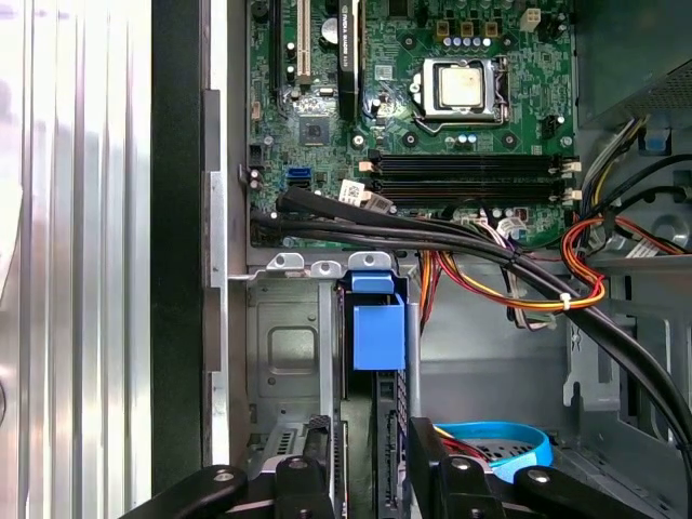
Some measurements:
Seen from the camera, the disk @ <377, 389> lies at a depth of 18 cm.
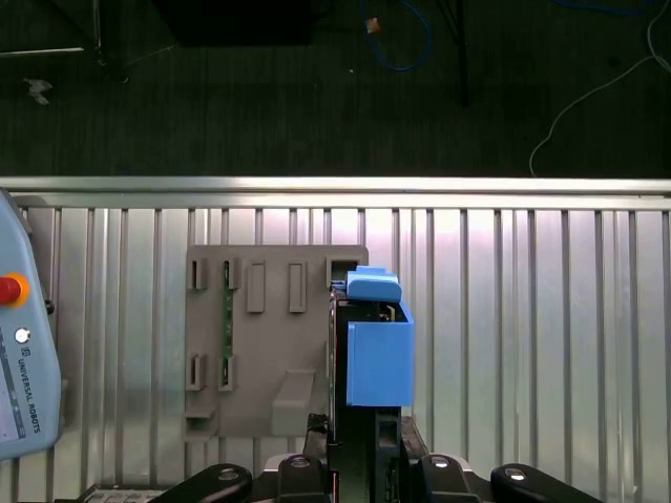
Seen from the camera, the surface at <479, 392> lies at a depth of 48 cm.
